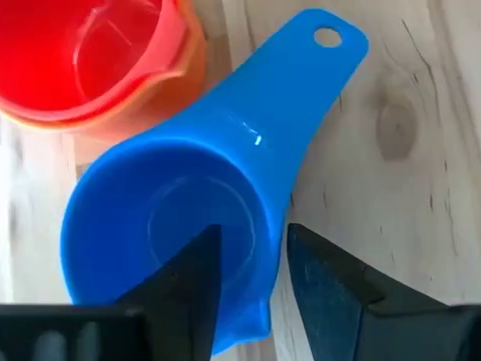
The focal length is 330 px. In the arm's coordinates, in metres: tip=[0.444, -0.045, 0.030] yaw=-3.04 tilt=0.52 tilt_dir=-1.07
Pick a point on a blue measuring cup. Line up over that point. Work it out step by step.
Blue measuring cup: at (200, 173)
Going straight down, the gripper lands at: (258, 239)
Offset right in the picture ~ -0.027 m
Offset up in the picture ~ 0.026 m
Picture right, in the arm's axes = (cos(yaw), sin(yaw)) = (cos(-3.04), sin(-3.04)) = (-0.995, -0.101)
Picture up, in the arm's axes = (-sin(yaw), cos(yaw)) = (0.101, -0.995)
Move = offset right * picture right + offset up * picture up = -0.027 * (-0.995, -0.101) + 0.026 * (0.101, -0.995) = (0.029, -0.023) m
Goal = tip + move = (0.444, -0.045) + (0.029, -0.023) = (0.473, -0.068) m
Distance to move = sqrt(0.029**2 + (-0.023)**2) = 0.037 m
Lined up before moving (within 0.02 m)? 0.037 >= 0.02, so no
